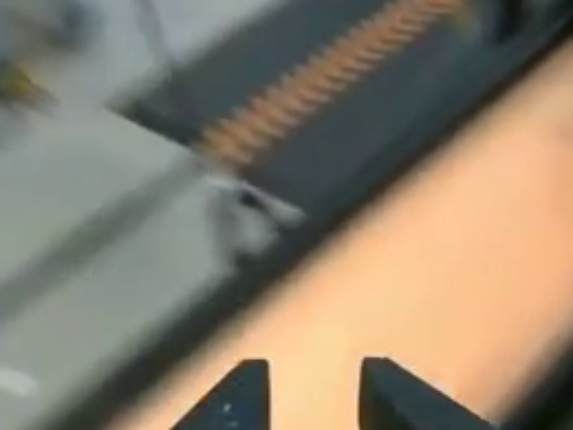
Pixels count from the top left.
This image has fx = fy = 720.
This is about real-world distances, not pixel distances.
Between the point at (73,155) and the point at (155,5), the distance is 0.97m.
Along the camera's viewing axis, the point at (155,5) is 2.86m out.
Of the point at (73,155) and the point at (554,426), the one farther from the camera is the point at (73,155).
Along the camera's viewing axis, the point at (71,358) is 1.53m out.
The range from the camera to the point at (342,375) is 0.35m.
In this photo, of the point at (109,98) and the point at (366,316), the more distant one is the point at (109,98).
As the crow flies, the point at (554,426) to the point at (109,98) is 2.22m.
